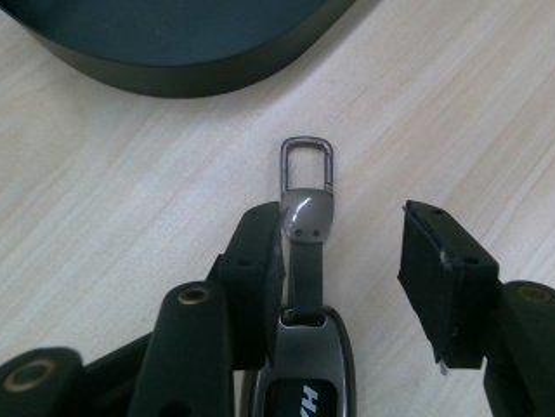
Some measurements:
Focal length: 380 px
Input: How far away from the viewer does pixel <170, 98> sit (millimetres)? Leave out the unit.
Output: 153
Input: Okay, pixel <519, 308> versus pixel <122, 315>: which one's closer to the camera?
Output: pixel <519, 308>
Input: Find the depth of pixel <52, 244>. Give it in millimetres. Leave out the unit.
Output: 149
Input: Give me the direct distance from pixel <170, 98> to pixel <122, 315>. Give it in millimetres. Leave out the unit.
Output: 86
